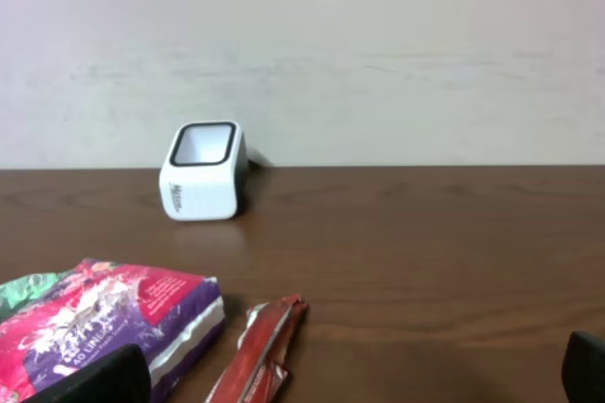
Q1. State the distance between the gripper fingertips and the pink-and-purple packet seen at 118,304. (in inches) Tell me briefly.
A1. The distance separating the pink-and-purple packet seen at 118,304 from the fingertips is 9.4 in.

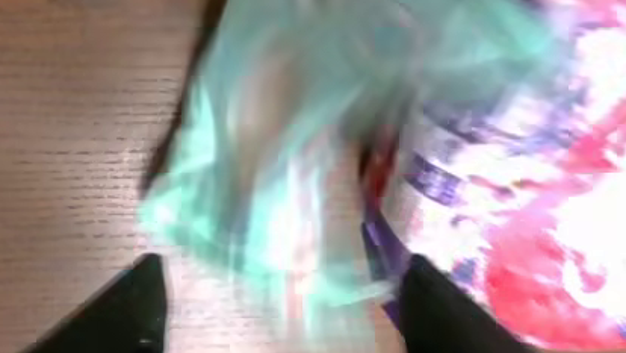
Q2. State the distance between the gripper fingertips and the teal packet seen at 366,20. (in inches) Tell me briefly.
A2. The distance separating the teal packet seen at 366,20 from the fingertips is 2.2 in.

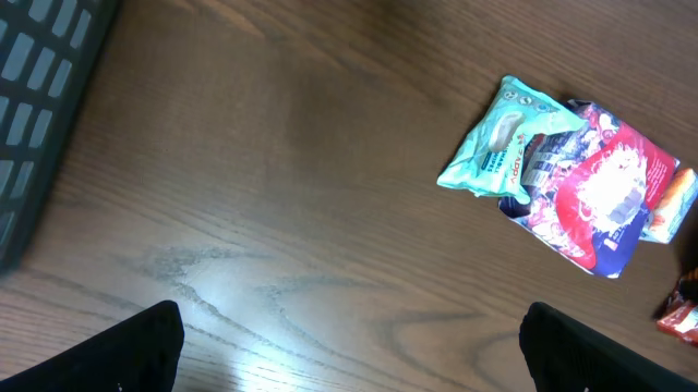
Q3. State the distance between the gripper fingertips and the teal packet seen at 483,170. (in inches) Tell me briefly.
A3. The distance separating the teal packet seen at 483,170 from the fingertips is 10.1 in.

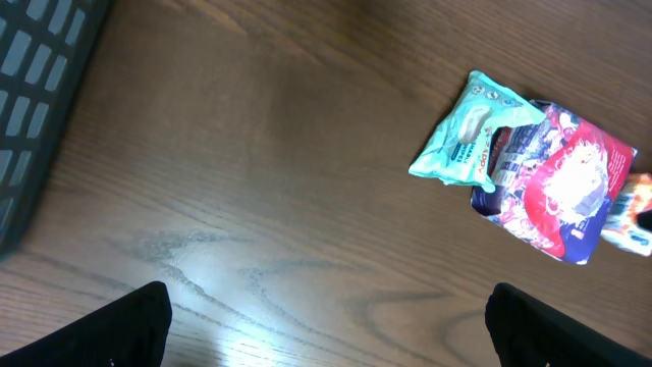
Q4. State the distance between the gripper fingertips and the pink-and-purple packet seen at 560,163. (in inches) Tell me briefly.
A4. The distance separating the pink-and-purple packet seen at 560,163 from the fingertips is 12.2 in.

